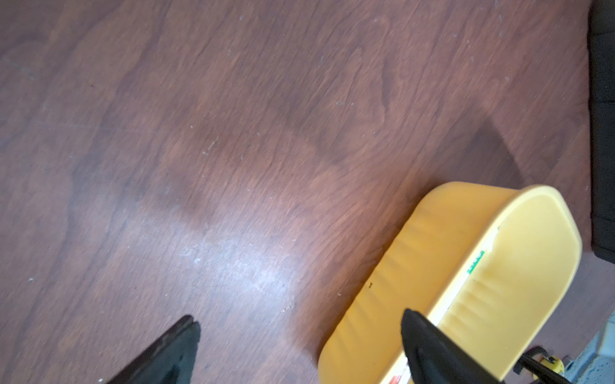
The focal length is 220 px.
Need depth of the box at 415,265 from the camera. Roughly 167mm
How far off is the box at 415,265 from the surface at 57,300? Roughly 229mm
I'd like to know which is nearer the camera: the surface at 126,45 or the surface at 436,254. The surface at 126,45
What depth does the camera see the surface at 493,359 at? Roughly 224mm
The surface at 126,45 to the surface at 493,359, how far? Roughly 382mm
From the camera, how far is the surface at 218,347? Roughly 163mm
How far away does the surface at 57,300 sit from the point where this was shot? Roughly 119mm
